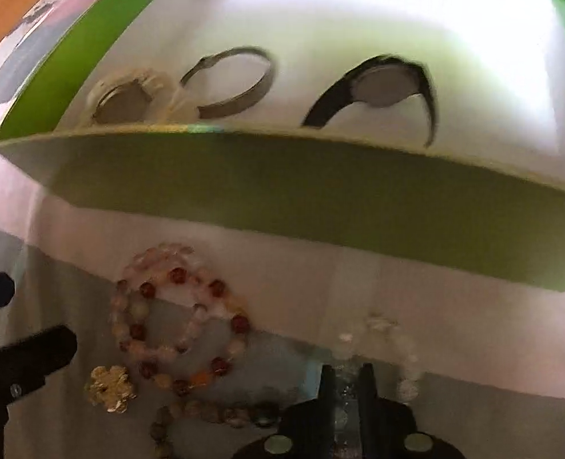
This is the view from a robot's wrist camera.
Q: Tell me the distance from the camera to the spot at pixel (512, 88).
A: 159mm
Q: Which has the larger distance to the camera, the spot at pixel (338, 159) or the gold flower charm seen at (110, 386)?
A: The gold flower charm seen at (110, 386)
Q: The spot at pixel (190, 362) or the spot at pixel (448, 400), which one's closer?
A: The spot at pixel (448, 400)
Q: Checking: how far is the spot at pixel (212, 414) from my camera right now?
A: 124mm
